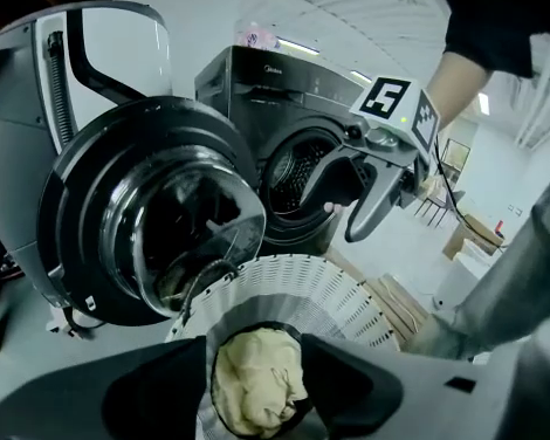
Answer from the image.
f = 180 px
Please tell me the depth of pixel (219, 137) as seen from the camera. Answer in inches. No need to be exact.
12
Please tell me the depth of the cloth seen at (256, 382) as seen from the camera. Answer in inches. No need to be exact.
13
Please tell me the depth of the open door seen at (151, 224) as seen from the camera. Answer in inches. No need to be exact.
8
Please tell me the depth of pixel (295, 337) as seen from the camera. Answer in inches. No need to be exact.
20
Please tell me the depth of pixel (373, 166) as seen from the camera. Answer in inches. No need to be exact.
8
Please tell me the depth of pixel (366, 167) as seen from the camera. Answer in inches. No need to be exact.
8
